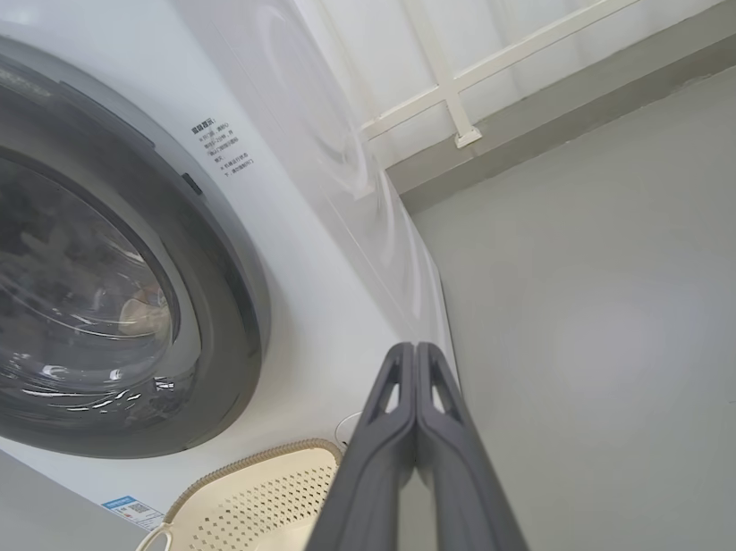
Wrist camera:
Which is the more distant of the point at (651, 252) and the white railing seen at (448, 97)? white railing seen at (448, 97)
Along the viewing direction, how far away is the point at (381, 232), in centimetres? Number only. 55.6
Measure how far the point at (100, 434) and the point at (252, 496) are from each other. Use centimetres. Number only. 20.8
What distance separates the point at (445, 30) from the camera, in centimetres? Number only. 101.1
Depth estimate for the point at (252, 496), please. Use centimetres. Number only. 59.7
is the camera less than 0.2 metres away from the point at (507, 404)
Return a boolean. false
